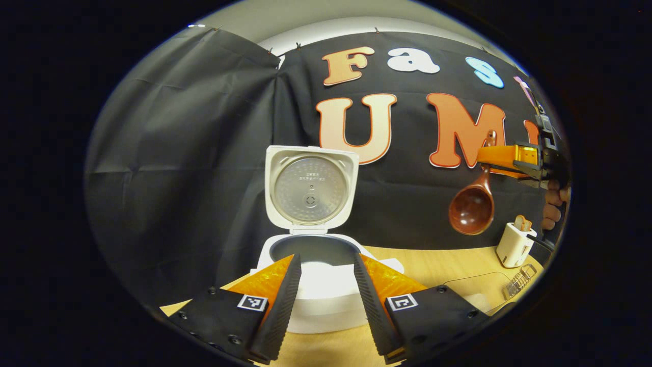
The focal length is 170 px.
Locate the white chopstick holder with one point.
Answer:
[514,243]

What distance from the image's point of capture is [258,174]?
71.0 centimetres

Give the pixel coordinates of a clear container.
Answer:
(481, 290)

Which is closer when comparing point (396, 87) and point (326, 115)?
point (396, 87)

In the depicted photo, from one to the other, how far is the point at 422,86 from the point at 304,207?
64.5cm

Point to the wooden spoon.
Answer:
(472, 207)

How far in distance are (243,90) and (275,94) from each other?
0.235 m

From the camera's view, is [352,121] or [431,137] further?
[352,121]

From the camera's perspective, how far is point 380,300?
0.221 feet

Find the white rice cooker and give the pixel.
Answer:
(326, 292)

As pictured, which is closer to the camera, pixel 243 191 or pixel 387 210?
pixel 387 210

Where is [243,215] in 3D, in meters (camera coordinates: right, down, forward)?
(-0.353, 0.145, 0.626)

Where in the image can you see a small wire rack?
(519, 282)

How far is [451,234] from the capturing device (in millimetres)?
472

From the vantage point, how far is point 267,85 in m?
0.755

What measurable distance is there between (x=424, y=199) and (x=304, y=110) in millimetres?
702

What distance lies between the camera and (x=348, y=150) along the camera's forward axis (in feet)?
1.915

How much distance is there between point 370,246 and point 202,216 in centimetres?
67.7

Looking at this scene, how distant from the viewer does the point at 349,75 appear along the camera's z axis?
572 millimetres

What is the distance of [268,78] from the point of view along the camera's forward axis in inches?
29.88

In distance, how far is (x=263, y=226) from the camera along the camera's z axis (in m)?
0.691

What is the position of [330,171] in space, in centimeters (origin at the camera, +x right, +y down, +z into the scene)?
(1.2, -4.3, 41.6)
